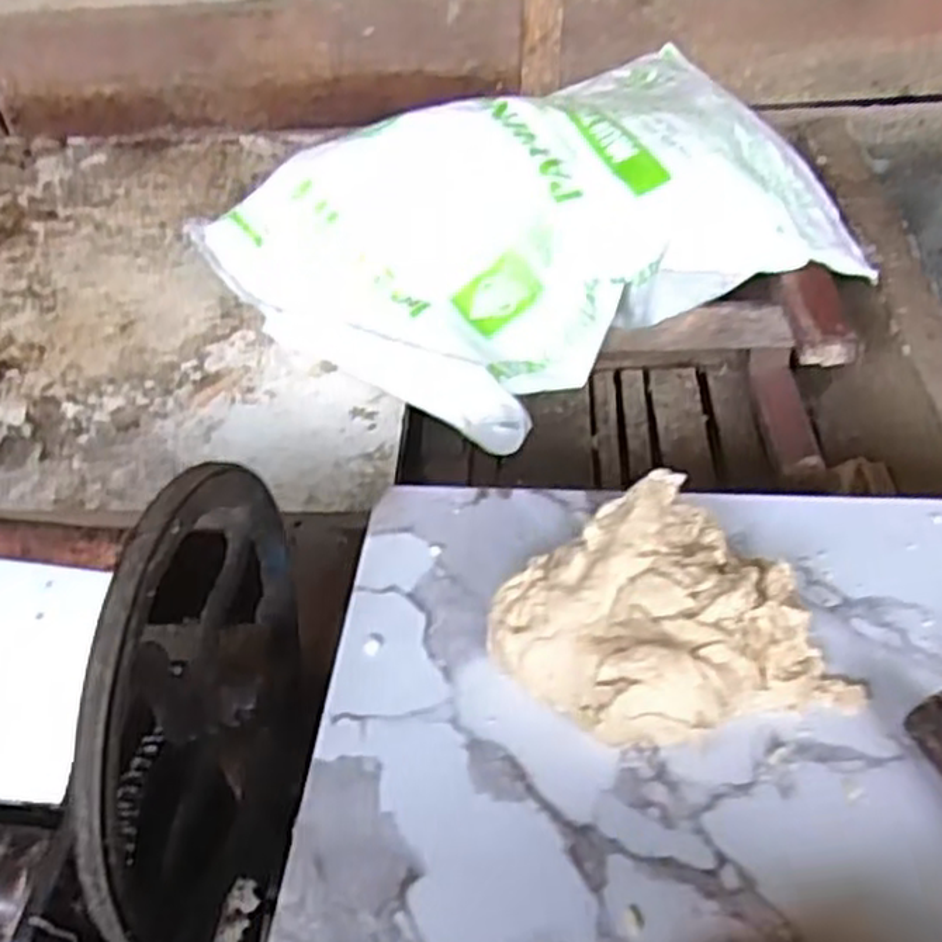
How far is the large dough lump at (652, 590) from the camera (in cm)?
50.3
